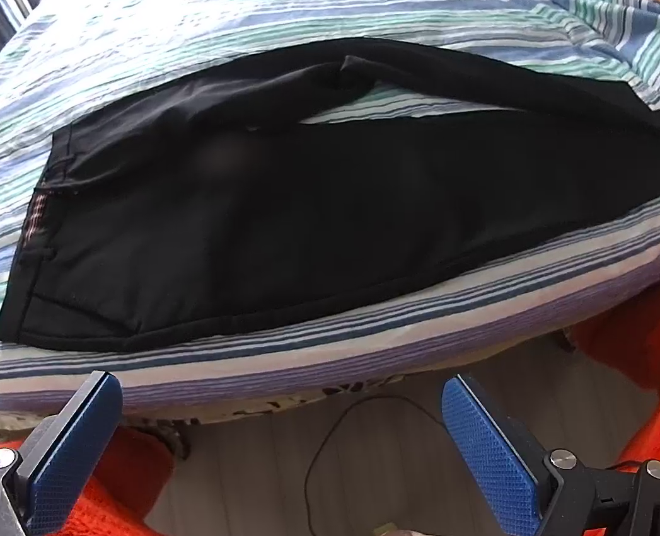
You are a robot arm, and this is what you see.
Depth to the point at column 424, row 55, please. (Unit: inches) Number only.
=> 17.0
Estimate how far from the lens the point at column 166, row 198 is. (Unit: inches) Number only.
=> 14.7
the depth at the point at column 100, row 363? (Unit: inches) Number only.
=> 11.4
